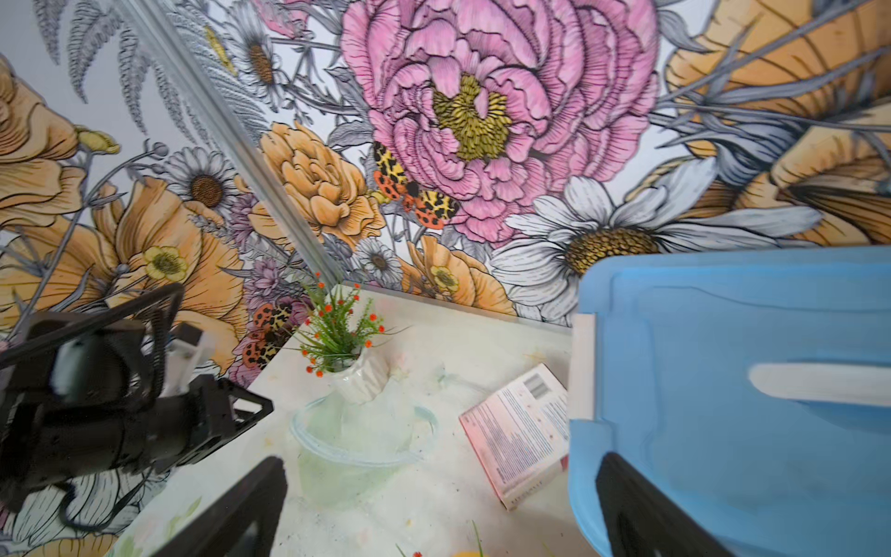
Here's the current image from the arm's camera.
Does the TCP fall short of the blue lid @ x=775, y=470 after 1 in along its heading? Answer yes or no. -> Yes
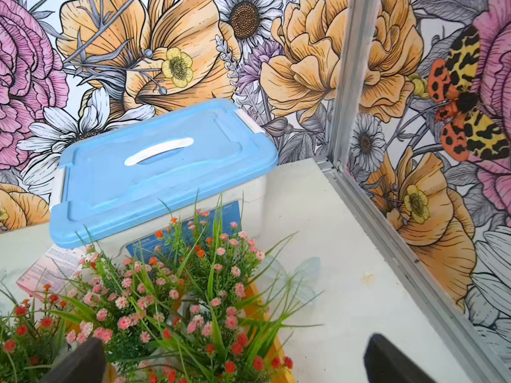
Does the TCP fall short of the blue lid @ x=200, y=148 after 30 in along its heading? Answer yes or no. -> No
